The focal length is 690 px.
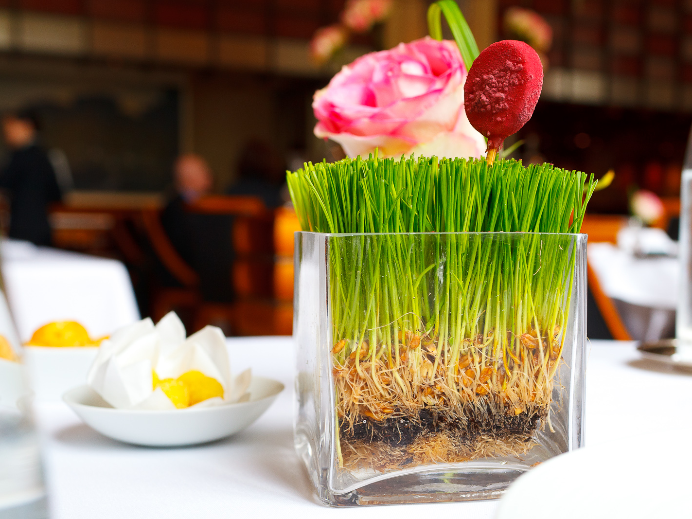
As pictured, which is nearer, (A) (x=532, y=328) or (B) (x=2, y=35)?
(A) (x=532, y=328)

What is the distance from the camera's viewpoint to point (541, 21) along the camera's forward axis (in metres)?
6.84

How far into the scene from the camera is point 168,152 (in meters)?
7.28

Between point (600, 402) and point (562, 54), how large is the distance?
24.5ft

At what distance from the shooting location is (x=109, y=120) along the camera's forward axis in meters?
7.14

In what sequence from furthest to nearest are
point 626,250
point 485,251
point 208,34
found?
1. point 208,34
2. point 626,250
3. point 485,251

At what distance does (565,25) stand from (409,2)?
120 inches

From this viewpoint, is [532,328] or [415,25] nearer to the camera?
[532,328]

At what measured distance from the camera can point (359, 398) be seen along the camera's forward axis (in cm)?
35

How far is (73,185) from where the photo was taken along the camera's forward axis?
7.08 meters

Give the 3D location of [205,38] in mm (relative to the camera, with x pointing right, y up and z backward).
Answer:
(-1278, 2011, -6288)

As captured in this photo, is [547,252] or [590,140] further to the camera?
[590,140]

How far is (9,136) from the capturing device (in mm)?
4680

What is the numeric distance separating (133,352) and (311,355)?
0.14m

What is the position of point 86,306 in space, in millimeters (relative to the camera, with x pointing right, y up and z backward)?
(-584, -106, -1553)

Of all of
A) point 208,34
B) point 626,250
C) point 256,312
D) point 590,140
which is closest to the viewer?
point 626,250

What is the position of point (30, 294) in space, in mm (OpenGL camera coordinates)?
(-681, -76, -1488)

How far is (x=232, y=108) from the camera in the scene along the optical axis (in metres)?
7.34

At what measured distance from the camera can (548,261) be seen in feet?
1.21

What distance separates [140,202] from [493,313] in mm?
7269

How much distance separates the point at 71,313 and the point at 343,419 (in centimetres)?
133

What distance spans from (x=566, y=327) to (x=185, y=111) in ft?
23.7

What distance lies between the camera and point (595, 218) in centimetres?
416
